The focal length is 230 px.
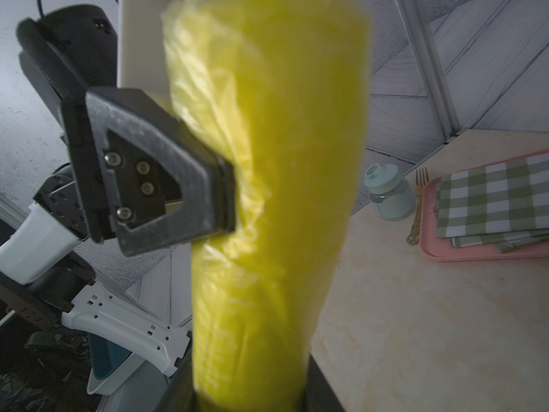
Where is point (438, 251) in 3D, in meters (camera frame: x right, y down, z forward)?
(0.272, 0.074, 0.419)

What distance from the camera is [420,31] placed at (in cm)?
57.3

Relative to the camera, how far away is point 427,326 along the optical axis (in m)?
0.349

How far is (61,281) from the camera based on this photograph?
0.981 feet

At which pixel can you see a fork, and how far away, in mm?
(418,206), 515 mm

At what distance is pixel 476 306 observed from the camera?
0.338 metres

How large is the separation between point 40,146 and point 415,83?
90.1cm

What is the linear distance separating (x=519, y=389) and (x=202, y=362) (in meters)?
0.372

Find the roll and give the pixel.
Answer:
(267, 213)

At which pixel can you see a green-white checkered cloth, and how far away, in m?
(505, 199), 0.414 m

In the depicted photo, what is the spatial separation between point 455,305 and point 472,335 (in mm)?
42

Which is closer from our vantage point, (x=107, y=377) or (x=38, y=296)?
(x=38, y=296)

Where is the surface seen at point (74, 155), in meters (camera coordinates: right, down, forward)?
(-0.087, -0.021, 0.092)

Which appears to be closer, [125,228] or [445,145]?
[125,228]

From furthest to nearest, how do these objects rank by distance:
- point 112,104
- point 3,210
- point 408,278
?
point 3,210, point 408,278, point 112,104

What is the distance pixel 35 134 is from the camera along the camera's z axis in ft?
1.546

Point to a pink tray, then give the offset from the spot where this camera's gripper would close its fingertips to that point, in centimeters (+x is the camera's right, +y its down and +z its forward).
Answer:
(495, 253), offset (32.7, 0.9, 27.7)

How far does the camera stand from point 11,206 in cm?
49.8

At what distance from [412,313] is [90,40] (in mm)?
469

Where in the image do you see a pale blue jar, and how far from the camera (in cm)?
(389,196), 50.0 cm

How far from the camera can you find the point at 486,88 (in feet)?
1.866

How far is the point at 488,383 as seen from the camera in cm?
27.7
